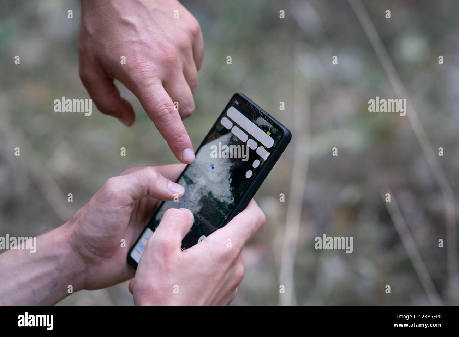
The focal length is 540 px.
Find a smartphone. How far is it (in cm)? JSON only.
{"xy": [224, 171], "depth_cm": 41.1}
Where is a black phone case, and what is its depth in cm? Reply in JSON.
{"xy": [261, 172], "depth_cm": 39.8}
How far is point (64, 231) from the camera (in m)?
0.430
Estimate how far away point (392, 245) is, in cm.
56.5
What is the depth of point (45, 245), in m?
0.429
